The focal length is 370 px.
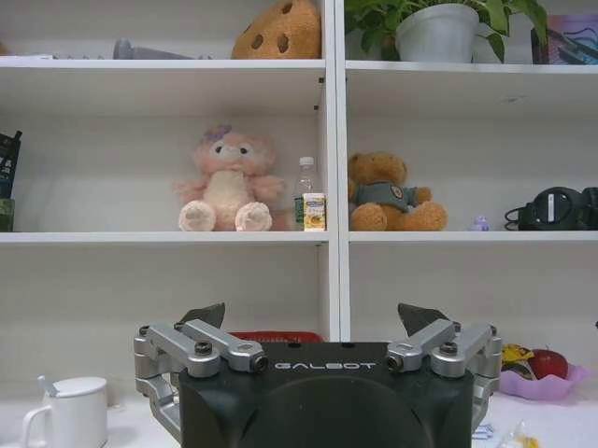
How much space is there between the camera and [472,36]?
0.79 metres

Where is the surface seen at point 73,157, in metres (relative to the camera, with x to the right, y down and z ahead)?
(-0.569, -0.178, 0.930)

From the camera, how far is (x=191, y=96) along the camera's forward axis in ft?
2.75

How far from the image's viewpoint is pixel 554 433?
60.6 cm

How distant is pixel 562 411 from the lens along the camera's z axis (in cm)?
69.6

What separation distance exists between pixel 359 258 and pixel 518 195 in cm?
46.9

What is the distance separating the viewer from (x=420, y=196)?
2.826 feet

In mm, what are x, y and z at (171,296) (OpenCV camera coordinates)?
(-307, 175, 906)

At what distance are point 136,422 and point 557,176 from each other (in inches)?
45.74

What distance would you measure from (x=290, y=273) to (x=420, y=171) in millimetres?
440

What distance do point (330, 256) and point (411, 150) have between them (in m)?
0.45

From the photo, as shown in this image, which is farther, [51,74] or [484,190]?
[484,190]

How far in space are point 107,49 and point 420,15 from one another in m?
0.79

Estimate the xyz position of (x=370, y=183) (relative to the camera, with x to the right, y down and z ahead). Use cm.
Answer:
(18.0, -10.2, 86.7)

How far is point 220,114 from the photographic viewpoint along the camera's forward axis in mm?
944

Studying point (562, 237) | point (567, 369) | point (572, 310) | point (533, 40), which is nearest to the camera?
point (562, 237)

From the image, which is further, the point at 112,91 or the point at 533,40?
the point at 533,40

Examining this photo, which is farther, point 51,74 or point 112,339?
point 112,339

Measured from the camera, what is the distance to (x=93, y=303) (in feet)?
2.94

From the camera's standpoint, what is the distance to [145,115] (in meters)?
0.94

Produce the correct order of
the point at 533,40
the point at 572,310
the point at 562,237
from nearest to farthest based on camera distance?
the point at 562,237 → the point at 533,40 → the point at 572,310

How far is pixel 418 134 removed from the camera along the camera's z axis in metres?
0.98

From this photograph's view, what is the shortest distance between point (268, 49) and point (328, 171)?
13.42 inches
